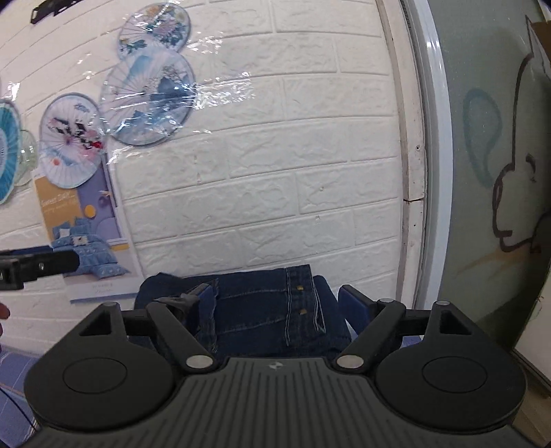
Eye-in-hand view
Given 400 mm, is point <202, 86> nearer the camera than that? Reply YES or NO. YES.
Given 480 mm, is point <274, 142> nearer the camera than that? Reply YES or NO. YES.
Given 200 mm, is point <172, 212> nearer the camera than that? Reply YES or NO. NO.
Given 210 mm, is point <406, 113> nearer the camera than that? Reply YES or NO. NO.
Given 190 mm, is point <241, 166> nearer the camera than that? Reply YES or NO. NO.
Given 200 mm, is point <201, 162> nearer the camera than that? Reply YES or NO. NO.
